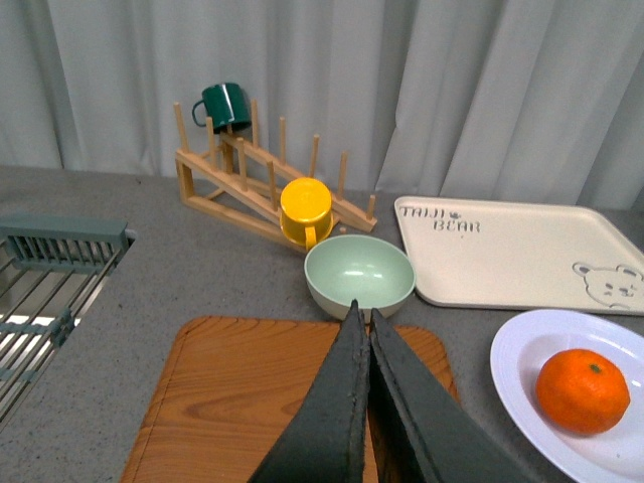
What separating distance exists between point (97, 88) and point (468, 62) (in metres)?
0.630

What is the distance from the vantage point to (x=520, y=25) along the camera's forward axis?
0.592m

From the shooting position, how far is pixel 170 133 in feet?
2.406

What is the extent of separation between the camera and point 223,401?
0.388m

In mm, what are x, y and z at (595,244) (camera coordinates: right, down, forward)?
(470, -7, 684)

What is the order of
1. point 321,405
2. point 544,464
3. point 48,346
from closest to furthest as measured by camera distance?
1. point 321,405
2. point 544,464
3. point 48,346

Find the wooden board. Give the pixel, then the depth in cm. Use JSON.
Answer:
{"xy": [230, 401], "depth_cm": 38.8}

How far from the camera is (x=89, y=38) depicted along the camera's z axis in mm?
643

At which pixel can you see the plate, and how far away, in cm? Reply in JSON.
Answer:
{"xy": [519, 362], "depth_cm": 43.3}

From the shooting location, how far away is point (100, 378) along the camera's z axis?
0.414 meters

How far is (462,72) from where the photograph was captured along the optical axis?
660 mm

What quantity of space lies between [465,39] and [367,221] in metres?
0.325

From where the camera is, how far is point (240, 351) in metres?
0.437

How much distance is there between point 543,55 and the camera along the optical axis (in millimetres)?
632

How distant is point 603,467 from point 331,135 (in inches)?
22.86

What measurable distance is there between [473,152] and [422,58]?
192 millimetres

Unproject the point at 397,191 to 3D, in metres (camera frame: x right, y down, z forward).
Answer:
(0.149, -0.109, 0.779)

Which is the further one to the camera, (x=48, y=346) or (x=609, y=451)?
(x=48, y=346)

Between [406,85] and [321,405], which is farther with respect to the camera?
[406,85]
